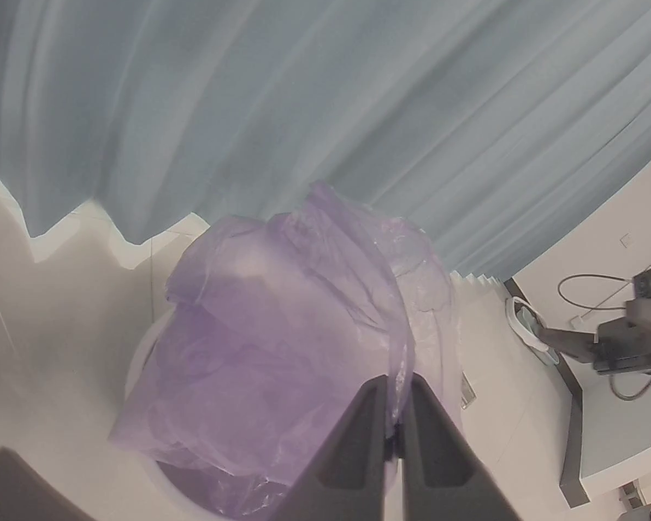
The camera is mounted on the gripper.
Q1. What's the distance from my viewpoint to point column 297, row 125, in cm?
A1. 40.0 centimetres

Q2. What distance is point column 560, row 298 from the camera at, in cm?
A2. 159.8 centimetres

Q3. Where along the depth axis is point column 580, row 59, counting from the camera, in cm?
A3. 37.1 centimetres

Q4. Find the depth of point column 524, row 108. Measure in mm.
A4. 477 millimetres

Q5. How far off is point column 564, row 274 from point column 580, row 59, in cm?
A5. 175.0 centimetres

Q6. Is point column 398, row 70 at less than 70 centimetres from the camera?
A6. yes

